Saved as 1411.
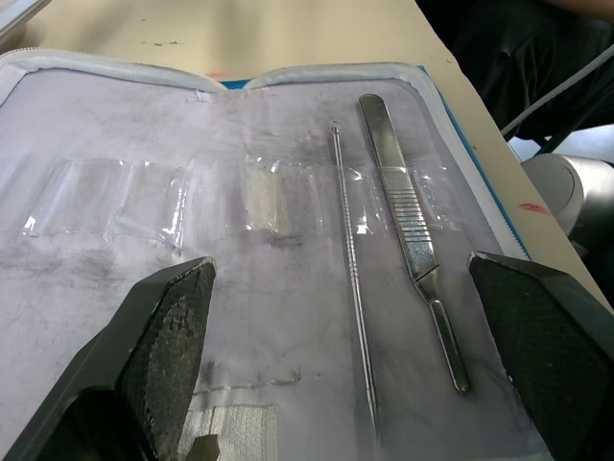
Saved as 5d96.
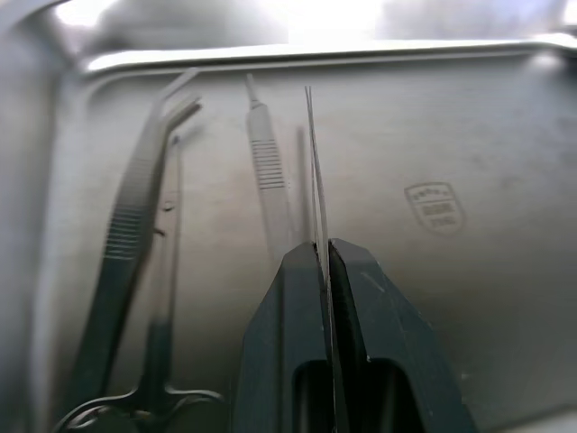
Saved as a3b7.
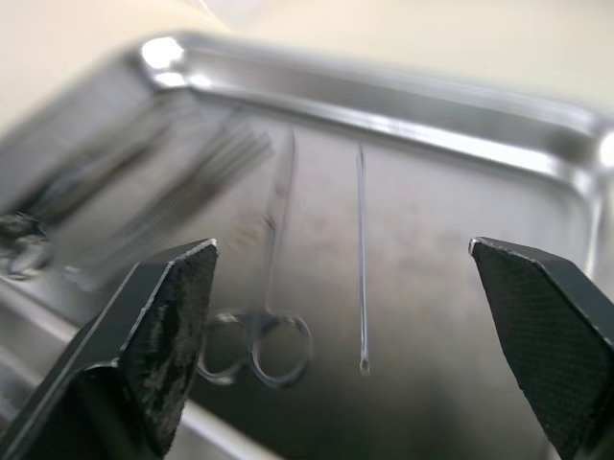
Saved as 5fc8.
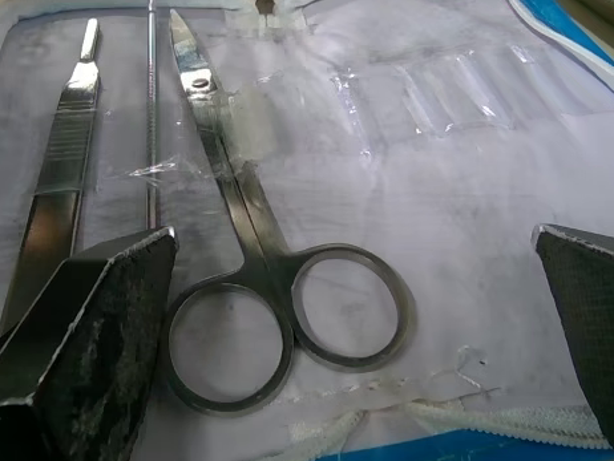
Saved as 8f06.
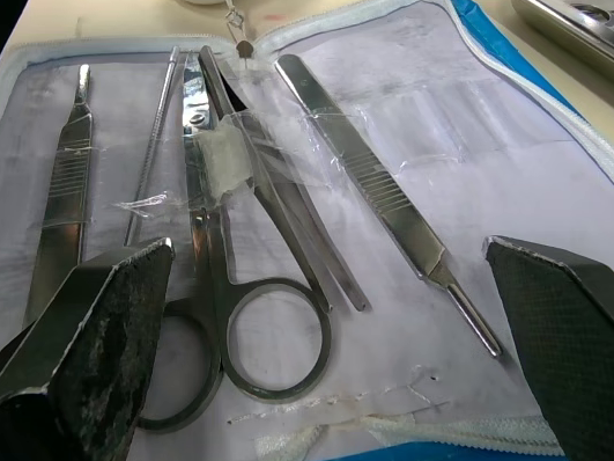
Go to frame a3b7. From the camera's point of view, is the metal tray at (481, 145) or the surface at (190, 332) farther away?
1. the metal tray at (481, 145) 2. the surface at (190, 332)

1. the metal tray at (481, 145)

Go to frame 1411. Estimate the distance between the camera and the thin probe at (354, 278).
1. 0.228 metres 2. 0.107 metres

2. 0.107 metres

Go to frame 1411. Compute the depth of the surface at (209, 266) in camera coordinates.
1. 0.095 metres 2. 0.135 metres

1. 0.095 metres

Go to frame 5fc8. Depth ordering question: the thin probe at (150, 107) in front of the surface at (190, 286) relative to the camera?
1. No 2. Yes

1. No

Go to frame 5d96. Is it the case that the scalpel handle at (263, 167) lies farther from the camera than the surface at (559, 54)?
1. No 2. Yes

1. No

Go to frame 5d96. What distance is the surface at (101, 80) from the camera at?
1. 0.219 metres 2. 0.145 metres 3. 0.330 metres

2. 0.145 metres

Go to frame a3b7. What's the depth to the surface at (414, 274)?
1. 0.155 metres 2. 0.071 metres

1. 0.155 metres

